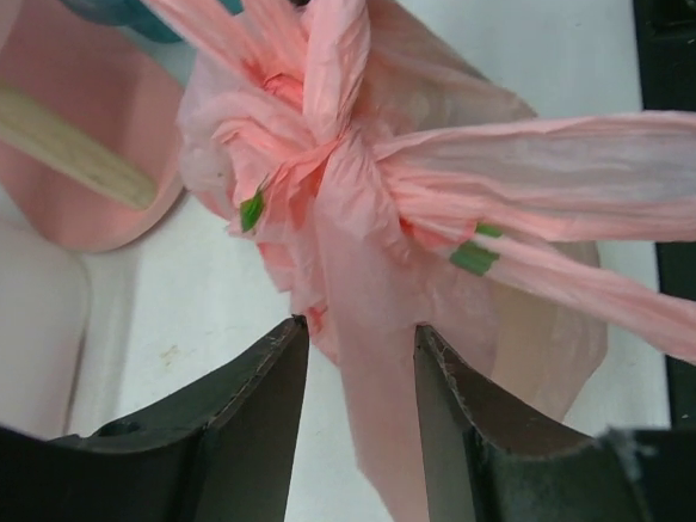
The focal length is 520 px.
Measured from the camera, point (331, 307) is 148 mm away.
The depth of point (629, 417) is 291 mm.
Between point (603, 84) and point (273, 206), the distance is 308 mm.
